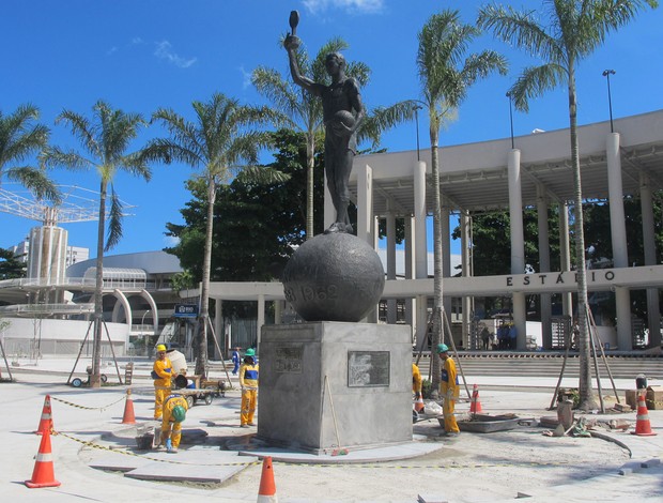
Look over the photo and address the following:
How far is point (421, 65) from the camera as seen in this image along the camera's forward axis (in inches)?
770

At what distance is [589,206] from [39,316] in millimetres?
45069

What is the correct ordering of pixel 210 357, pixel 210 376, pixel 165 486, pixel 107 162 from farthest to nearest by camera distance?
pixel 210 357 > pixel 210 376 > pixel 107 162 > pixel 165 486

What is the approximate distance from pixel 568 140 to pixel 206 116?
63.0ft

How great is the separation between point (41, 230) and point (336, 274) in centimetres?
6923

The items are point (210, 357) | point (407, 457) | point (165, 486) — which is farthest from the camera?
point (210, 357)

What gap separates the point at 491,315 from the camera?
55344mm

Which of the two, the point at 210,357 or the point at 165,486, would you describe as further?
the point at 210,357

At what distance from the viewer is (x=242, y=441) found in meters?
10.1

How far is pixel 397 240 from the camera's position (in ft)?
175

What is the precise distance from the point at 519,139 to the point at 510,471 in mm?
28888

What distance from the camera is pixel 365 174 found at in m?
37.1

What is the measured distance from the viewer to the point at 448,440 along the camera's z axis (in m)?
10.7

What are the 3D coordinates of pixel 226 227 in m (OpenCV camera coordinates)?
(-6.61, -1.51, 40.47)

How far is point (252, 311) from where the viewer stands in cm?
4728

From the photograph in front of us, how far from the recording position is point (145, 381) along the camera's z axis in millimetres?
26516

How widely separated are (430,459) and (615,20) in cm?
1234

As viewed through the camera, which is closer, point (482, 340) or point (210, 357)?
point (482, 340)

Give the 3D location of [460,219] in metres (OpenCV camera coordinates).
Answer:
(9.10, -2.23, 45.59)

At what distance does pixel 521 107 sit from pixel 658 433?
382 inches

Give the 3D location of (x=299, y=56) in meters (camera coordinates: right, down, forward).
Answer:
(-1.10, -6.80, 22.50)

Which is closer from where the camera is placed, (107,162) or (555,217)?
(107,162)

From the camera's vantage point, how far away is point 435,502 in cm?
612
